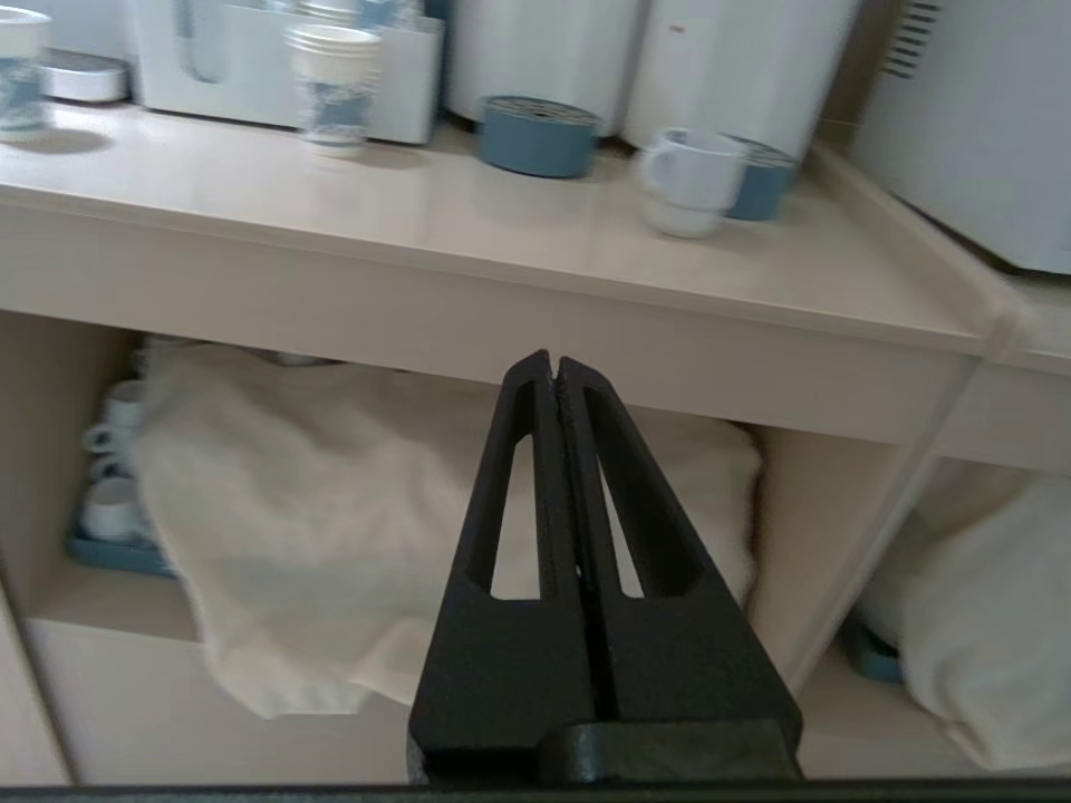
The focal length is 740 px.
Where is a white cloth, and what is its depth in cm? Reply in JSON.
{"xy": [305, 461], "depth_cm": 79.9}
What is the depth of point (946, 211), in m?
0.71
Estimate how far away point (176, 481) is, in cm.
79.2
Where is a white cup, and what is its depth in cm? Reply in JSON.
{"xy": [692, 163], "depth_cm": 56.6}
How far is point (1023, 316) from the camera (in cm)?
50.6
